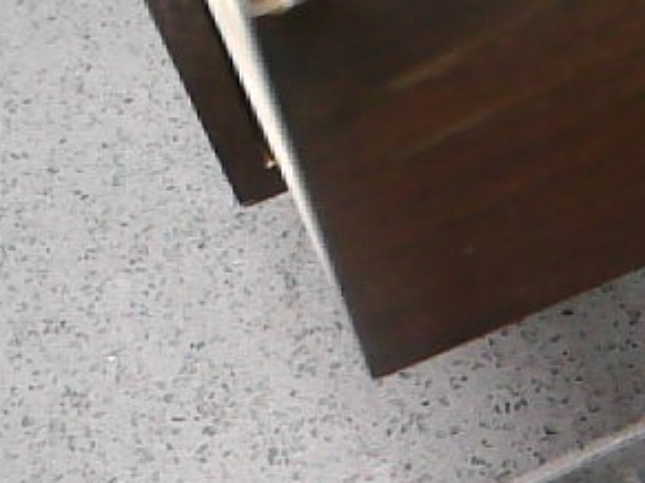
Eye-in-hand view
- point <351, 187> depth: 0.12 m
- point <546, 357> depth (from camera): 0.28 m
- measured depth of point <251, 158>: 0.31 m
- foreground pick, point <138, 78> vs point <147, 461>: point <147, 461>
